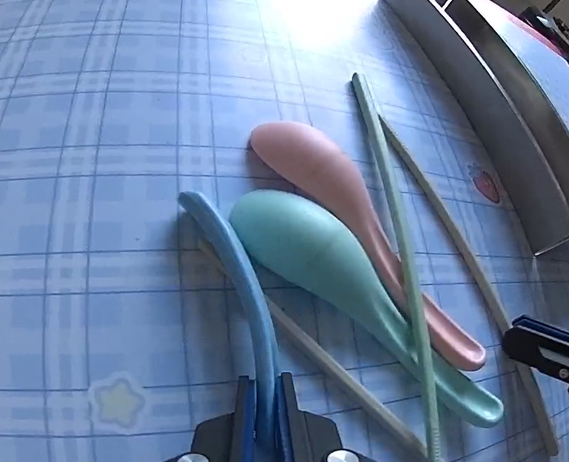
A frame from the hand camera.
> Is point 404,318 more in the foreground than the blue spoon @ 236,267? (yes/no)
no
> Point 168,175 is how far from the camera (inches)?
6.2in
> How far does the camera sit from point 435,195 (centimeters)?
20.3cm
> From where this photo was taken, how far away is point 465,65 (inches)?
9.9in
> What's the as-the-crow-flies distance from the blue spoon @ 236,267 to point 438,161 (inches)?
6.2in
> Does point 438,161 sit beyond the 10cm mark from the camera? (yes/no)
yes
